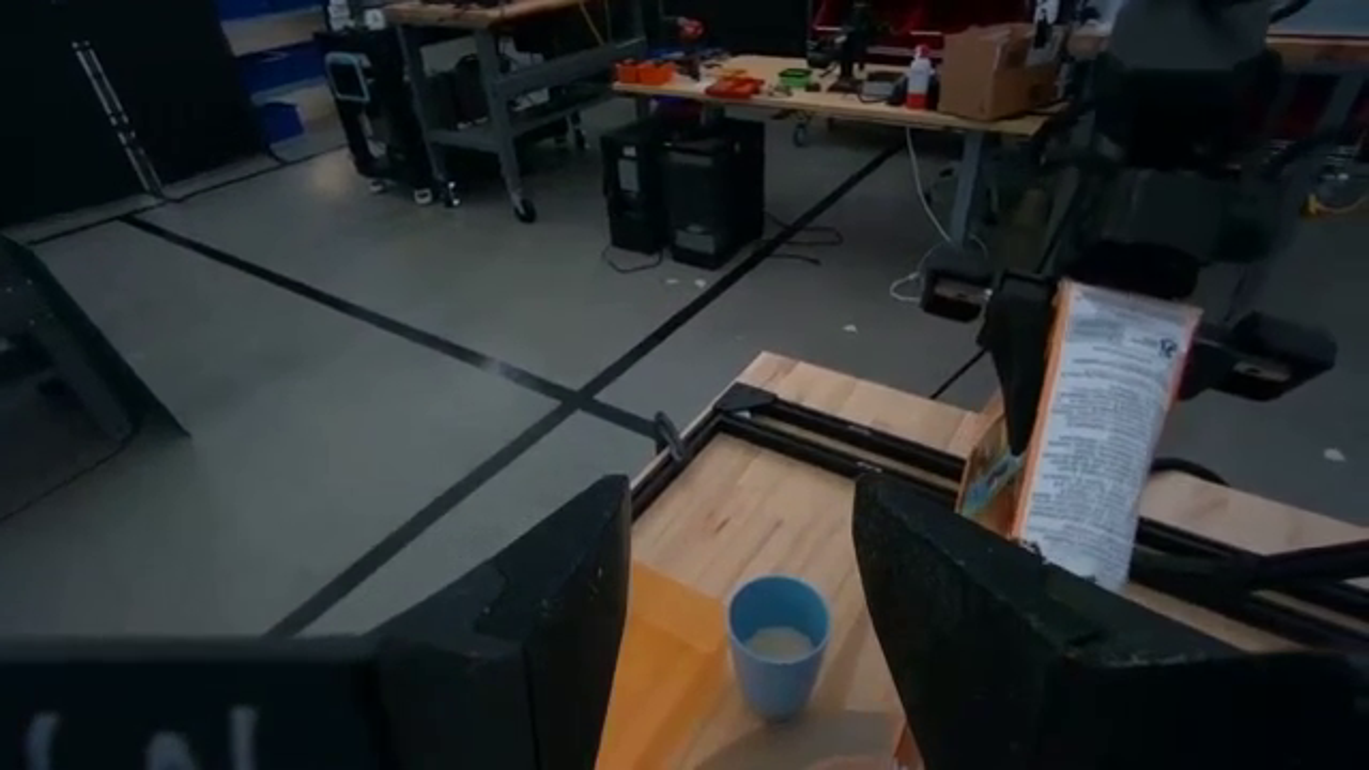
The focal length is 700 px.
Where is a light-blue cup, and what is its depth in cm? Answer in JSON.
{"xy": [777, 599], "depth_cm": 55.2}
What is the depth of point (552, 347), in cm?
265.4
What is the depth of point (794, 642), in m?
0.560
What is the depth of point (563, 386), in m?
2.448
